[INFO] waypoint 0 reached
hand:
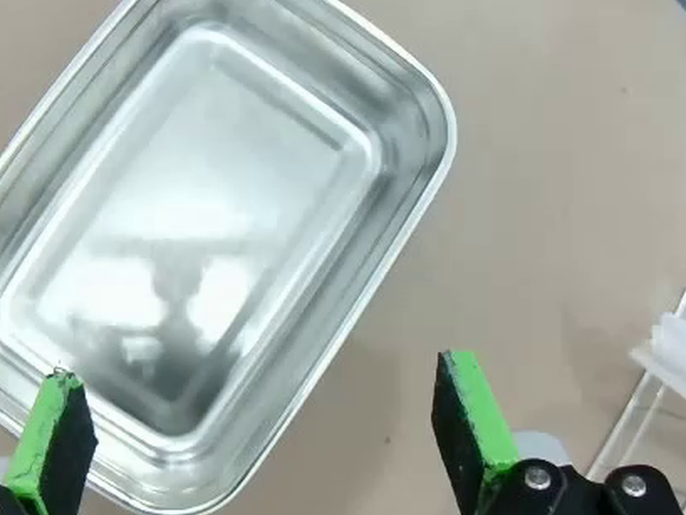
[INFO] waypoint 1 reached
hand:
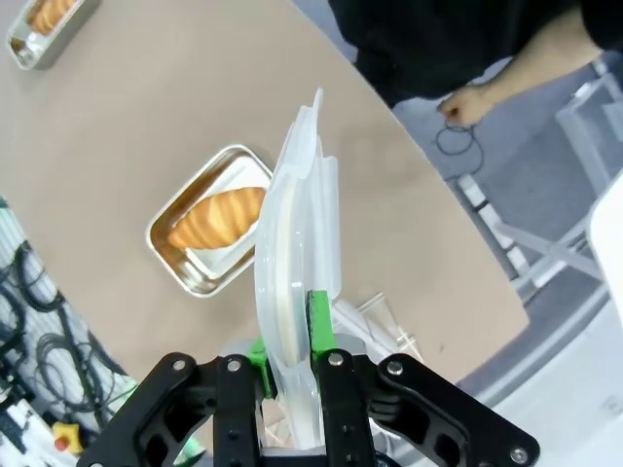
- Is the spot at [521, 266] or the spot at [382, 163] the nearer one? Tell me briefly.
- The spot at [382, 163], by the look of it.
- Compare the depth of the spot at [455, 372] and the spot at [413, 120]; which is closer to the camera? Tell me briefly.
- That's the spot at [455, 372].
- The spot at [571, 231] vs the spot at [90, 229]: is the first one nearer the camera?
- no
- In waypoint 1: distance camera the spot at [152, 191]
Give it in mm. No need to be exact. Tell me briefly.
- About 480 mm.
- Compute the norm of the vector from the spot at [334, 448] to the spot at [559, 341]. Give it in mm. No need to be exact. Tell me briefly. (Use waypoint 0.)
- Roughly 123 mm.
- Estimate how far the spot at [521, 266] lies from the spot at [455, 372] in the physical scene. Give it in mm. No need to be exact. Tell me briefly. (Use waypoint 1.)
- Close to 1097 mm.
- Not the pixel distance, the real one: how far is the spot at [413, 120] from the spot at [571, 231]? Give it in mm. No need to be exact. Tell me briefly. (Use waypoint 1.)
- Close to 915 mm.
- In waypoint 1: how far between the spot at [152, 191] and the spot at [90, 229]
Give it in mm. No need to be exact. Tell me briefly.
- Roughly 137 mm.
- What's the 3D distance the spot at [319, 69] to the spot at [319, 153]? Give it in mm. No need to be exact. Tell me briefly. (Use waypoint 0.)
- Around 37 mm.
